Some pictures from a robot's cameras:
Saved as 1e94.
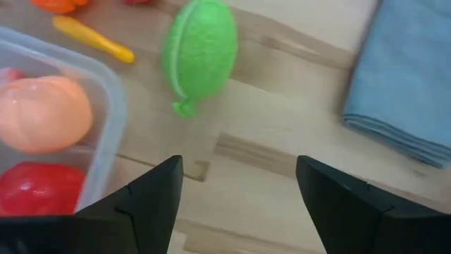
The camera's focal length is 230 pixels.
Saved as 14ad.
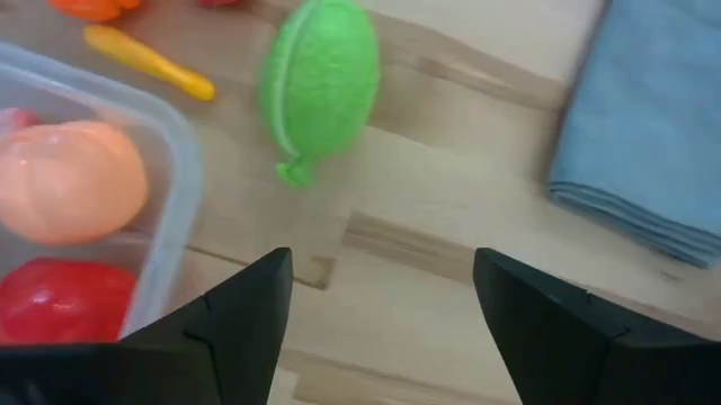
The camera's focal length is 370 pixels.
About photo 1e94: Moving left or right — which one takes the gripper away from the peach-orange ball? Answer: right
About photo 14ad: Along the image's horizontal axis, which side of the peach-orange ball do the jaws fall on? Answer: right
